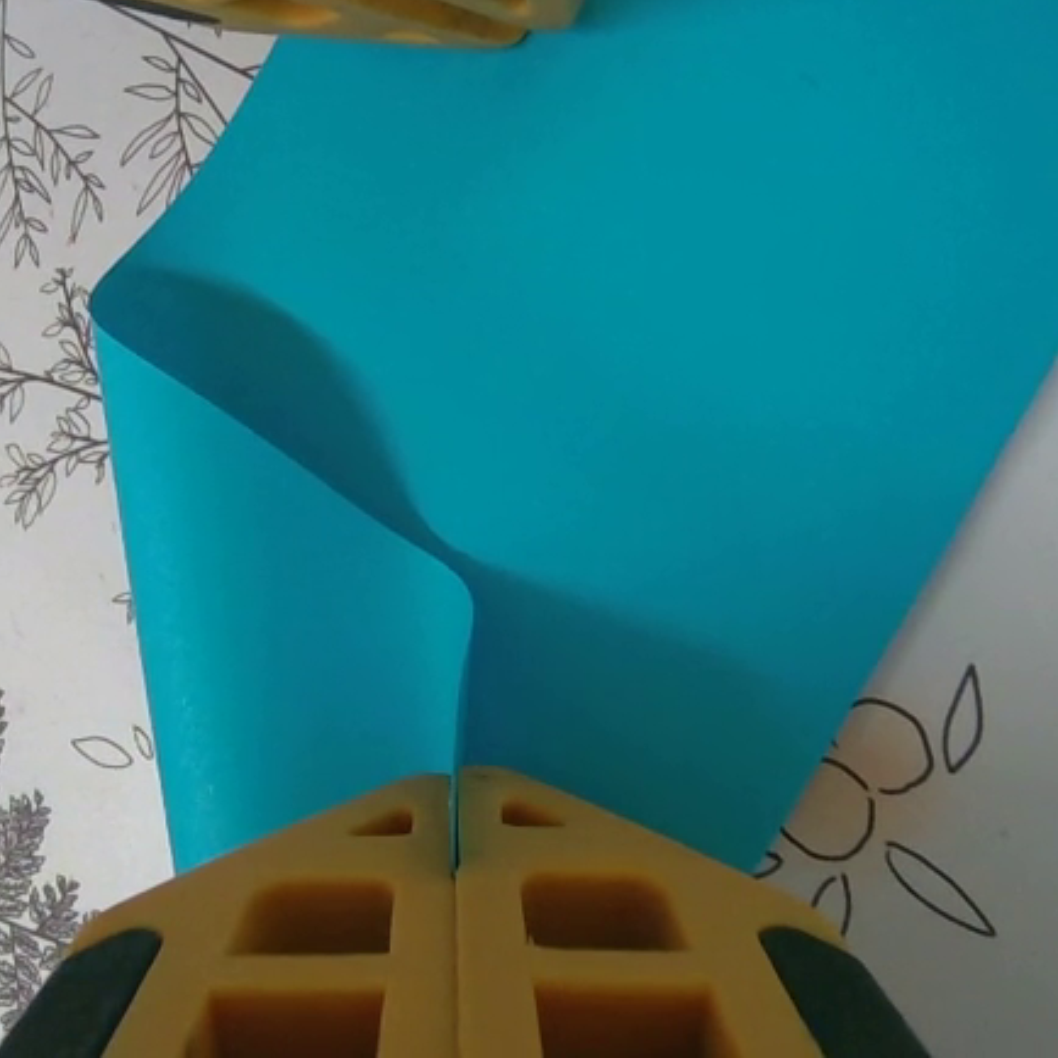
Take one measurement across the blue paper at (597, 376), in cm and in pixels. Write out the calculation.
Actual size ≈ 10.4 cm
Opposite edges: (106, 376), (1042, 376)
Size in pixels = 1042 - 106 = 936 px
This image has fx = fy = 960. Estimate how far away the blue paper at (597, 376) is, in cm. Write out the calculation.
Distance = focal length × actual size / size in pixels = 960 × 10.4 / 936 = 10.7 cm
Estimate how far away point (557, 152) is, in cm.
10.6
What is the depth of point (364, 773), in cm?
10.4
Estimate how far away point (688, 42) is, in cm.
10.2
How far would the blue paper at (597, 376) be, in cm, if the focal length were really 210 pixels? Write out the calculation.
Distance = focal length × actual size / size in pixels = 210 × 10.4 / 936 = 2.3 cm
